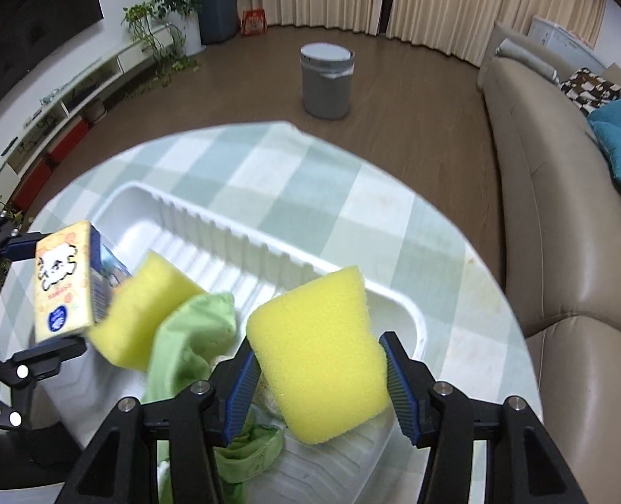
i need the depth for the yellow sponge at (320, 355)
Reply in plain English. The depth of the yellow sponge at (320, 355) is 9.8 cm.
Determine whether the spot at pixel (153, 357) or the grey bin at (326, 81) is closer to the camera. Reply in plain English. Between the spot at pixel (153, 357) and the grey bin at (326, 81), the one more in the foreground is the spot at pixel (153, 357).
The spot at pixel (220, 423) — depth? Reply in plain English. From the lens, the spot at pixel (220, 423) is about 6.5 cm away.
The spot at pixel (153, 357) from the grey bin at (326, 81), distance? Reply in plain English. distance from the spot at pixel (153, 357) to the grey bin at (326, 81) is roughly 97.4 cm
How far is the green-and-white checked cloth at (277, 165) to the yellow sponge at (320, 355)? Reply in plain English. The real-world distance between the green-and-white checked cloth at (277, 165) and the yellow sponge at (320, 355) is approximately 17.9 cm.
